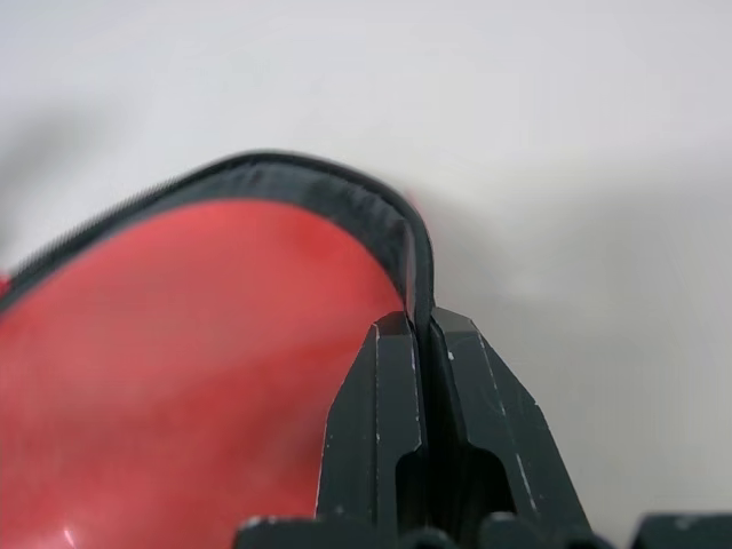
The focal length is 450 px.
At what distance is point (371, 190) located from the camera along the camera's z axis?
14.6cm

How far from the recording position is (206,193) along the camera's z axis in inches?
6.49

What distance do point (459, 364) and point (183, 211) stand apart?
12.7 cm

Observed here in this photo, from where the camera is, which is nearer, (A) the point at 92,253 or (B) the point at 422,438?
(B) the point at 422,438

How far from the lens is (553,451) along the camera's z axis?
0.06 metres

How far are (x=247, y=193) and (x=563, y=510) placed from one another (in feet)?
0.44

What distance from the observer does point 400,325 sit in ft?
0.27

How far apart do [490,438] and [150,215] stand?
15.3 cm

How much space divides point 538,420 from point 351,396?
2.7cm

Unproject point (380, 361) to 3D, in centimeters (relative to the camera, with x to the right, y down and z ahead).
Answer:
(0.3, 1.4, 7.2)

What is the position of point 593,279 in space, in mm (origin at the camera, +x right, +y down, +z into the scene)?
(67, 2, 130)

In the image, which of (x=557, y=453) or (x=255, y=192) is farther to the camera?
(x=255, y=192)

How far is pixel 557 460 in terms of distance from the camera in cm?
6.0

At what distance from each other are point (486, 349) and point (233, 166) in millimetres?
125

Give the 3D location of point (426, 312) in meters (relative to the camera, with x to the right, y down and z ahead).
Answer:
(0.013, 0.007, 0.088)

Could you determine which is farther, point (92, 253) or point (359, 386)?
point (92, 253)

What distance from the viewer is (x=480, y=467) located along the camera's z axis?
0.06 m

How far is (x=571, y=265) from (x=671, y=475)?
0.06 m

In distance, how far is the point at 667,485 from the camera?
10.0 cm

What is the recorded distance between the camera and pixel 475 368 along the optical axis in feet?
0.23

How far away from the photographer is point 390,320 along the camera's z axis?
0.09m
